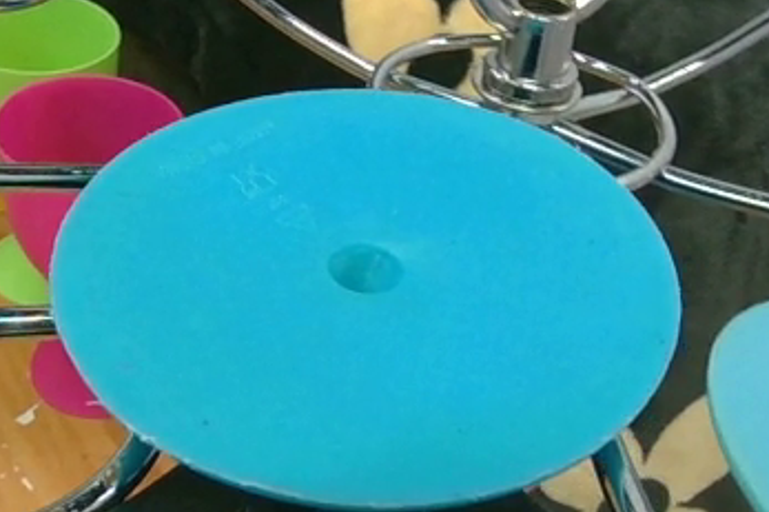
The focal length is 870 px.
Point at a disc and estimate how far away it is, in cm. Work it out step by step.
Location: (357, 300)
Endpoints: (54, 300), (677, 300)
Apparent size = 677 - 54 = 623 px
True size ~ 7.2 cm
Depth = focal length * true size / apparent size = 870 * 7.2 / 623 = 10.1 cm
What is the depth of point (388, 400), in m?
0.092
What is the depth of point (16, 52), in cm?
46.0
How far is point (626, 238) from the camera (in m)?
0.109
